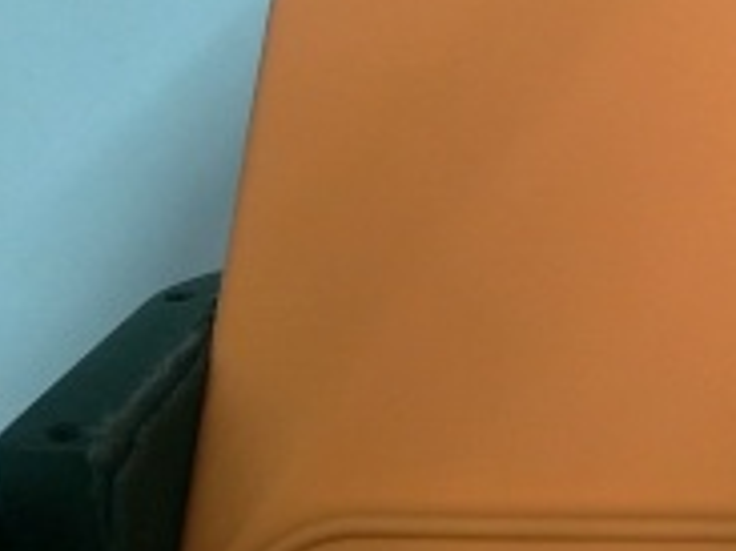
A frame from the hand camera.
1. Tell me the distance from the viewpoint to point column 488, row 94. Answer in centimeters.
It's about 7.7 cm away.
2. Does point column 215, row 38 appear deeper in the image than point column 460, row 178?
yep
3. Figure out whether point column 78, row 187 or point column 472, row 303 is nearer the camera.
The closer one is point column 472, row 303.
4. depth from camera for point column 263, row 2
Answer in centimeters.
The depth is 19.5 cm.
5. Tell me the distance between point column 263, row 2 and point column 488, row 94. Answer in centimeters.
12.9 cm or so.
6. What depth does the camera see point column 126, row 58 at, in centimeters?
About 19.4 cm.
